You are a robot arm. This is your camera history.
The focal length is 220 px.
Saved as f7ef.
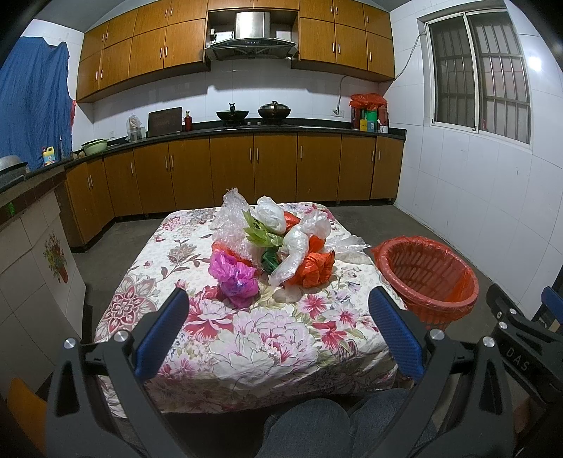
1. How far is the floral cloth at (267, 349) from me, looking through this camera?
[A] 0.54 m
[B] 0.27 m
B
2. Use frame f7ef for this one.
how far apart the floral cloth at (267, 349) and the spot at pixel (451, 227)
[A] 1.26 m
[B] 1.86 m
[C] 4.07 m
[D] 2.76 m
B
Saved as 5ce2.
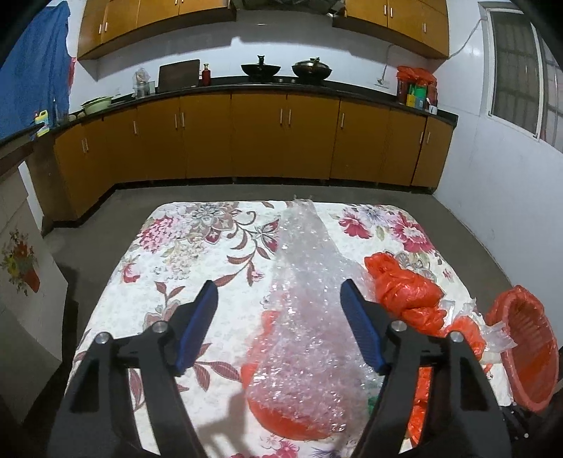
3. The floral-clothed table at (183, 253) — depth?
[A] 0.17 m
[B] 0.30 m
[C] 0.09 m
B
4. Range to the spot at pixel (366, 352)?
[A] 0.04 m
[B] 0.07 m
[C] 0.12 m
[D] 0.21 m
B
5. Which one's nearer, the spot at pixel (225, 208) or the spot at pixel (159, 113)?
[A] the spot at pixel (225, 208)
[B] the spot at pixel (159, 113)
A
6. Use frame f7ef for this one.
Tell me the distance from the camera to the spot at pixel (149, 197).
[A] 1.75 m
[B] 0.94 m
A
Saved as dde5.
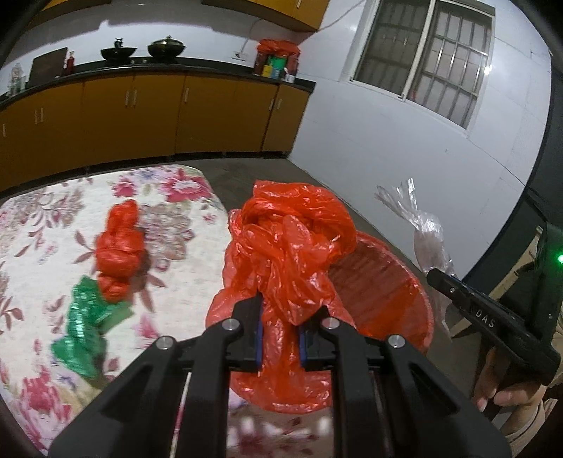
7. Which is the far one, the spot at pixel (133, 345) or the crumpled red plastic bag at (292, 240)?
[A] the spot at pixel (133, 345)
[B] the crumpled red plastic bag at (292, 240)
A
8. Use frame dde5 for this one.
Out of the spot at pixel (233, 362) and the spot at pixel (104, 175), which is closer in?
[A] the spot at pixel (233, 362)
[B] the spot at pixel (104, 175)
A
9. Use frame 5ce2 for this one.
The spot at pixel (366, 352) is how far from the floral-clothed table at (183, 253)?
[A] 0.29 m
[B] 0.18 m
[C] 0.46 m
A
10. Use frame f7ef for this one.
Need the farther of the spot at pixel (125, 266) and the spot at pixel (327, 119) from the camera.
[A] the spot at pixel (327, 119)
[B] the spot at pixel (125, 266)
A
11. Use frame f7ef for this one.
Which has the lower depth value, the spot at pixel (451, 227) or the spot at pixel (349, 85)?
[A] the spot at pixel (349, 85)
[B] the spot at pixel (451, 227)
B
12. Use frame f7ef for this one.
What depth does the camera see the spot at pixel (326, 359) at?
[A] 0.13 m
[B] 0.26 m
B
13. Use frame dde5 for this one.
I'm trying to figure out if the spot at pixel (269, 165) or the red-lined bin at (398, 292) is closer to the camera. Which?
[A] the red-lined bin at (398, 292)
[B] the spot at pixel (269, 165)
A
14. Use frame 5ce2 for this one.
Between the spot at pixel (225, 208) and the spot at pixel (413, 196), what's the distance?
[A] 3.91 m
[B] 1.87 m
B
